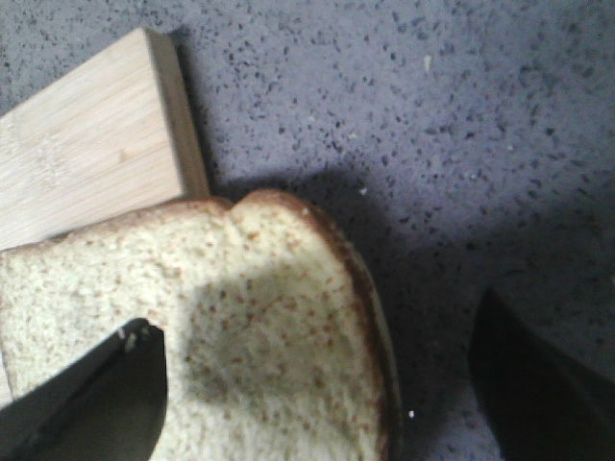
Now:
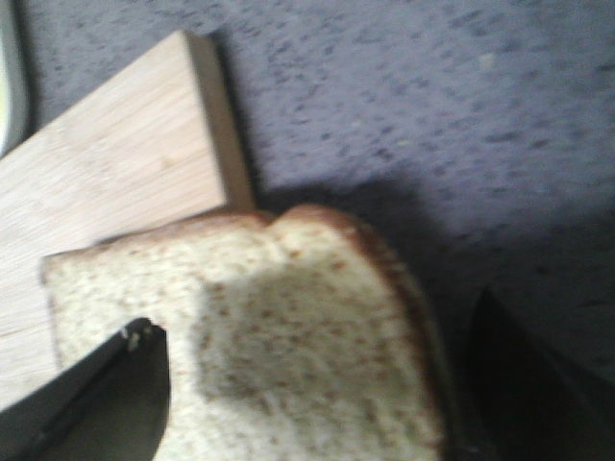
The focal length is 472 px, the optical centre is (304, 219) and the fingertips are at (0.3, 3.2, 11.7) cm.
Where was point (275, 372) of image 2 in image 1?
[230, 349]
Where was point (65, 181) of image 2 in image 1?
[15, 177]
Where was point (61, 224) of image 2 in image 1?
[9, 221]
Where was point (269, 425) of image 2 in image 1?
[223, 402]
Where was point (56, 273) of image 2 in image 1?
[4, 268]
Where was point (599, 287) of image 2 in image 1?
[519, 258]
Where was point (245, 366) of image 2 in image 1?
[202, 346]
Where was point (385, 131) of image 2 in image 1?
[338, 125]
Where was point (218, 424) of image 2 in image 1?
[173, 407]
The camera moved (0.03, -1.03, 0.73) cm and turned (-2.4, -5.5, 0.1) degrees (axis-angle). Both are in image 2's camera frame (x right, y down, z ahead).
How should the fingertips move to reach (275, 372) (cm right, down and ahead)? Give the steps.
Match in image 1: (230, 349)
Lens distortion: small
Without the rotation = (230, 349) rotated by (2.4, 5.5, -0.1) degrees = (277, 327)
Shift in y = 327 − 372 = -45 px
Pixels from centre = 327 − 219 = 108 px
Depth = (focal length × move down − pixels from centre × move ahead) / shift = (472 × (-1.03) − 108 × 0.73) / (-45) = (-486.16 − 78.84) / (-45) = -565 / (-45) = 12.6 cm
Right of the camera = (x − centre x) × depth / focal length = (275 − 304) × 12.6 / 472 = -0.8 cm
Down from the camera = (y − centre y) × depth / focal length = (372 − 219) × 12.6 / 472 = 4.1 cm
From the fingertips = (right, down, depth) − fingertips = (-0.8, 4.1, 12.6) − (0.3, 3.2, 11.7) = (-1.1, 0.9, 0.9) cm
Between the fingers? maybe
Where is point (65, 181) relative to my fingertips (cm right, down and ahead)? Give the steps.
Match in image 1: (15, 177)
Lens distortion: small
Without the rotation = (15, 177) rotated by (2.4, 5.5, -0.1) degrees = (73, 160)
Shift in y = 160 − 181 = -21 px
Pixels from centre = 160 − 219 = -59 px
Depth = (focal length × move down − pixels from centre × move ahead) / shift = (472 × (-1.03) − (-59) × 0.73) / (-21) = (-486.16 − (-43.07)) / (-21) = -443.09 / (-21) = 21.1 cm
Right of the camera = (x − centre x) × depth / focal length = (65 − 304) × 21.1 / 472 = -10.7 cm
Down from the camera = (y − centre y) × depth / focal length = (181 − 219) × 21.1 / 472 = -1.7 cm
From the fingertips = (right, down, depth) − fingertips = (-10.7, -1.7, 21.1) − (0.3, 3.2, 11.7) = (-11.0, -4.9, 9.4) cm
Between the fingers? no
